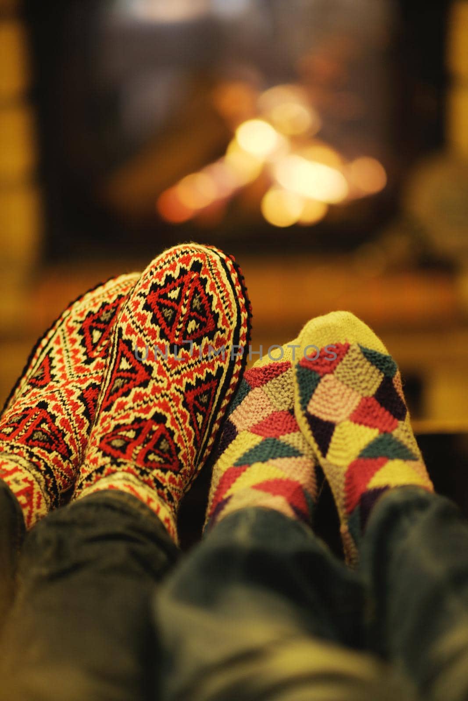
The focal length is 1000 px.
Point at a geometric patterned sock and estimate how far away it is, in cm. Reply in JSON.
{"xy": [168, 378], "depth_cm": 83.0}
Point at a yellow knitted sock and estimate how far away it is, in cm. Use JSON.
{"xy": [355, 419], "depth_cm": 77.1}
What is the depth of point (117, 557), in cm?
60.6
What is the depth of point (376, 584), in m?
0.610
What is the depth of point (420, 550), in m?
0.591
